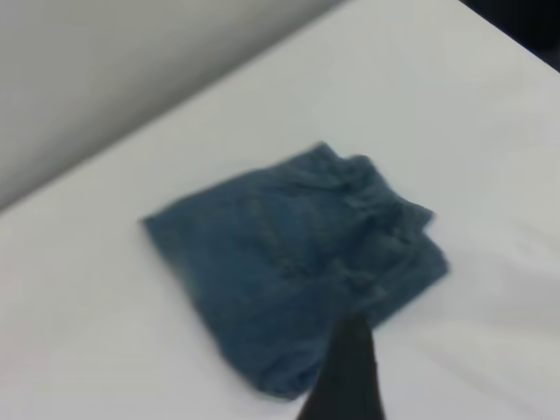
- the point at (51, 309) distance from lens (cm): 60
- the point at (199, 122) distance from lens (cm): 73
- the point at (301, 96) distance from lens (cm): 75
- the point at (32, 239) distance from lens (cm): 65
- the point at (77, 190) distance from lens (cm): 68
- the point at (277, 153) distance from lens (cm): 70
